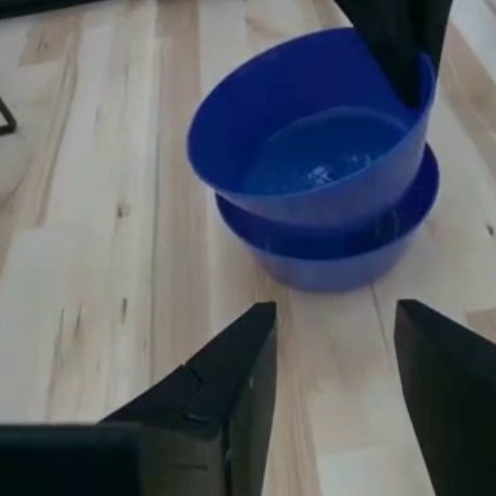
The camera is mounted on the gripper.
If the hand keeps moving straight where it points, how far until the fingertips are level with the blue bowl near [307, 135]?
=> approx. 0.178 meters
